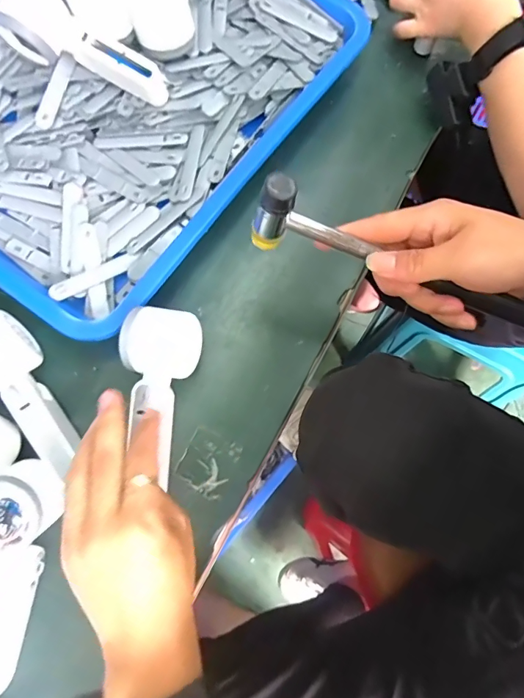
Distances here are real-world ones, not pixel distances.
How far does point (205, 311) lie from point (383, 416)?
0.723 feet

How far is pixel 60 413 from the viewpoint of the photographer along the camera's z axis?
0.38 meters

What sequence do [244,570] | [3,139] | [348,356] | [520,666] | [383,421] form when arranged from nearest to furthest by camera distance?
[383,421], [520,666], [3,139], [244,570], [348,356]

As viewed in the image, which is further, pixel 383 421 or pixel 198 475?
pixel 198 475

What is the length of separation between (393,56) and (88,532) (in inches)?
22.93

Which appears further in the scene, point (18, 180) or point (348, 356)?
point (348, 356)

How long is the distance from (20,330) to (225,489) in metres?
0.23

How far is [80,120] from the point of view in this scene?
0.46 meters

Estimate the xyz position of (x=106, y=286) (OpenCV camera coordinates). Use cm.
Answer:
(-14.6, -5.8, 41.6)

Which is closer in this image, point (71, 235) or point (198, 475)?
point (198, 475)

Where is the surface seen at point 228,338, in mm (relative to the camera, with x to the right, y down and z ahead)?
(-31, -9, 414)

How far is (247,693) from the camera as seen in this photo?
48.7 centimetres

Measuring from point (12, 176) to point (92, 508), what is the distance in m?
0.35

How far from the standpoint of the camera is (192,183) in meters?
0.44

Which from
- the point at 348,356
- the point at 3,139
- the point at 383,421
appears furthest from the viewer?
the point at 348,356

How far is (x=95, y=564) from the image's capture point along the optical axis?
10.11 inches

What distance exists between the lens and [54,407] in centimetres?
37.8

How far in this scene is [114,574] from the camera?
0.841ft

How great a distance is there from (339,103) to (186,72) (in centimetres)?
16.8

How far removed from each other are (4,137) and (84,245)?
15.1 centimetres

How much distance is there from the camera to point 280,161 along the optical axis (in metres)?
0.44

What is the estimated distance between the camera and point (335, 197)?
1.467 feet

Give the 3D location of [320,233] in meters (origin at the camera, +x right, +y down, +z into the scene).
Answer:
(0.043, -0.082, 0.307)
